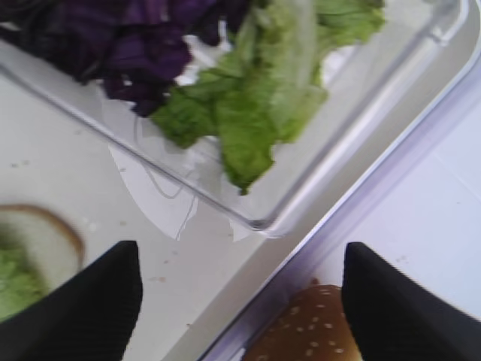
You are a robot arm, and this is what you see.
**Tell me the end-effector-frame translation to the seeded bun near <301, 330>.
[1] 3.0 cm right, then 7.1 cm up, then 4.5 cm forward [2] 3.0 cm left, then 7.1 cm up, then 4.5 cm forward [3] 3.0 cm left, then 7.1 cm down, then 4.5 cm forward [4] 3.0 cm right, then 7.1 cm down, then 4.5 cm forward**
[4] 3.0 cm right, then 7.1 cm down, then 4.5 cm forward

